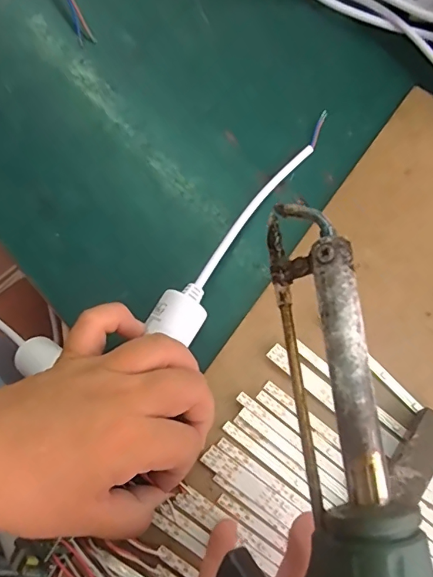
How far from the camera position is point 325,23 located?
0.380 m

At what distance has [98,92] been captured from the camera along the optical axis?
34.4 centimetres

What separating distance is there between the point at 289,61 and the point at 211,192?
4.96 inches

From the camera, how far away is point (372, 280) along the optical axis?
0.959 feet

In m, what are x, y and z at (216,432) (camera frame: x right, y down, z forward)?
(0.000, 0.082, 0.254)

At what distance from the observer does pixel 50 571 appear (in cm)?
22.7

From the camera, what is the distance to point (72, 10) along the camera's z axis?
35.4 centimetres

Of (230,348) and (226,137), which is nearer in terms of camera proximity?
(230,348)

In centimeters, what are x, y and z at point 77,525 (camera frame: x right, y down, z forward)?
(-6.2, 10.6, 19.7)

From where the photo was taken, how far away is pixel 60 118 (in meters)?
0.336

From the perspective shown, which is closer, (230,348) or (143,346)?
(143,346)

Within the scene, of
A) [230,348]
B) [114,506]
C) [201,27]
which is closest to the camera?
[114,506]

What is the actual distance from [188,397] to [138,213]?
5.38 inches

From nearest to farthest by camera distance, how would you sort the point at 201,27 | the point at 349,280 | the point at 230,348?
the point at 349,280 < the point at 230,348 < the point at 201,27

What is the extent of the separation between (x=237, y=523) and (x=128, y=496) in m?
0.063

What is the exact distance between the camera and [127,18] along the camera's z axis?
1.215 ft

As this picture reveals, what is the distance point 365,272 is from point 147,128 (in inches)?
6.95

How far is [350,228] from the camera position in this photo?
303mm

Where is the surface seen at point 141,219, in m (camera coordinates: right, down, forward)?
(-0.048, -0.043, 0.307)

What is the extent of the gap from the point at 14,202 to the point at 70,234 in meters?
0.045

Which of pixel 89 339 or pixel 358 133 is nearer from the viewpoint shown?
pixel 89 339

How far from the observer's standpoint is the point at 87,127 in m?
0.333

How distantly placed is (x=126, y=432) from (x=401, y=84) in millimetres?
311
